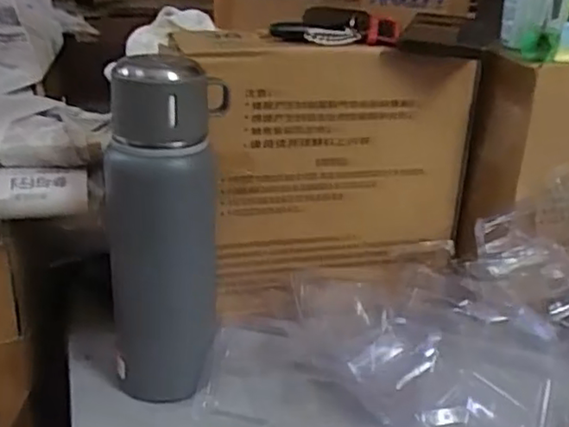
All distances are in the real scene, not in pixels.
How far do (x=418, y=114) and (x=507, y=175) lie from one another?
0.10m

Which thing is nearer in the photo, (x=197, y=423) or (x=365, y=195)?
(x=197, y=423)

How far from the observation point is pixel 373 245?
26.58 inches

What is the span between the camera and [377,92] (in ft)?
2.00

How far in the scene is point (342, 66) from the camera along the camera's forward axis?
59.8 cm

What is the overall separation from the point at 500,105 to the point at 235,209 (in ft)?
0.89

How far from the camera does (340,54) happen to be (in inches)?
23.53

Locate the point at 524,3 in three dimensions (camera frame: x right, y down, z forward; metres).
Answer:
(0.230, -0.200, 0.628)

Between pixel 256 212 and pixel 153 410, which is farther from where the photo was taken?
pixel 256 212

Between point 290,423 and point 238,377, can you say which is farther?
point 238,377

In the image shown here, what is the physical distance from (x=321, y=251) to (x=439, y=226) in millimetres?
125

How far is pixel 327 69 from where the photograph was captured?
1.944 feet

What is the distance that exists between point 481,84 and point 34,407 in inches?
21.24

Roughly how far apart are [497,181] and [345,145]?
0.488 feet

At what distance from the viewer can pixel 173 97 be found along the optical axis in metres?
0.46

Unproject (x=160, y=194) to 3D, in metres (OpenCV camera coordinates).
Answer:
(-0.094, -0.015, 0.508)

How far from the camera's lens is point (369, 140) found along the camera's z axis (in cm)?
62.7

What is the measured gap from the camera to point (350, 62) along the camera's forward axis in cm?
60.1

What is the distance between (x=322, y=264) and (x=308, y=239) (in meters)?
0.03

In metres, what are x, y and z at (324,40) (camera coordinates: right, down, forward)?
(0.036, -0.158, 0.605)

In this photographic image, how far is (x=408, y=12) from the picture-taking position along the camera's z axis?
0.79m
